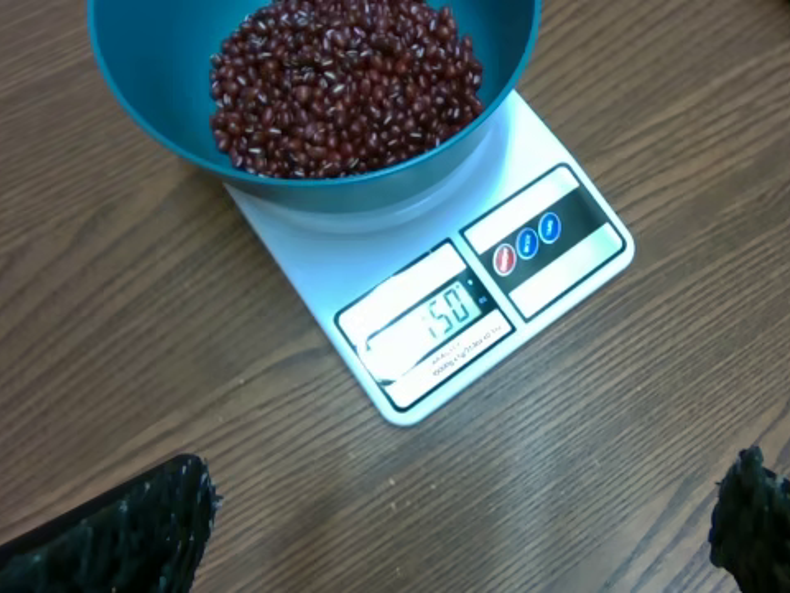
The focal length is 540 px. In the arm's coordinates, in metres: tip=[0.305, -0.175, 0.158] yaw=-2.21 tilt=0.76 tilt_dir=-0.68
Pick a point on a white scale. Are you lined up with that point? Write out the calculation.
White scale: at (433, 279)
Where the gripper would land if lowered vertically: (456, 472)
Error right in the picture ≈ -0.013 m
Error up in the picture ≈ 0.088 m
Picture right, in the arm's axes = (cos(yaw), sin(yaw)) = (cos(-2.21), sin(-2.21)) = (-0.597, -0.803)
Picture up, in the arm's axes = (-sin(yaw), cos(yaw)) = (0.803, -0.597)
Move = error right · picture right + error up · picture up = -0.013 · (-0.597, -0.803) + 0.088 · (0.803, -0.597) = (0.078, -0.042) m
Goal = tip + move = (0.305, -0.175) + (0.078, -0.042) = (0.383, -0.217) m
Length of the move = √(0.078² + (-0.042)²) = 0.089 m
Lined up (within 0.02 m)? 0.089 ≥ 0.02, so no
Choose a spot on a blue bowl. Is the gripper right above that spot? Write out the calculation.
Blue bowl: at (155, 38)
Where the gripper would land if lowered vertically: (456, 472)
Error right in the picture ≈ -0.129 m
Error up in the picture ≈ 0.170 m
Picture right, in the arm's axes = (cos(yaw), sin(yaw)) = (cos(-2.21), sin(-2.21)) = (-0.597, -0.803)
Picture up, in the arm's axes = (-sin(yaw), cos(yaw)) = (0.803, -0.597)
Move = error right · picture right + error up · picture up = -0.129 · (-0.597, -0.803) + 0.170 · (0.803, -0.597) = (0.214, 0.002) m
Goal = tip + move = (0.305, -0.175) + (0.214, 0.002) = (0.519, -0.173) m
Length of the move = √(0.214² + 0.002²) = 0.214 m
Lined up (within 0.02 m)? 0.214 ≥ 0.02, so no
